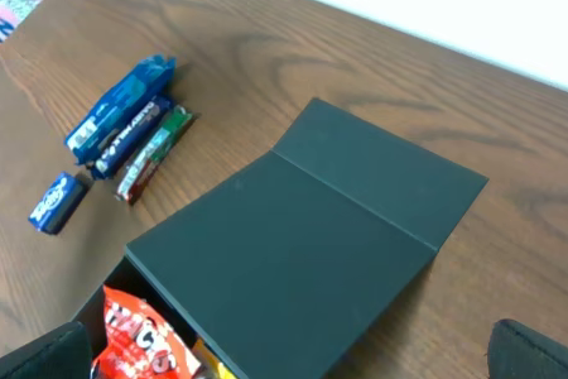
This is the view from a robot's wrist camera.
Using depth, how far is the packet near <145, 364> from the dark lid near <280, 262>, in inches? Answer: 5.6
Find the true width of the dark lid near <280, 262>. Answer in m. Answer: 0.253
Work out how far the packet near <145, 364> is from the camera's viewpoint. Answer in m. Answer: 0.344
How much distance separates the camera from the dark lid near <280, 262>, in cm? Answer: 34.6
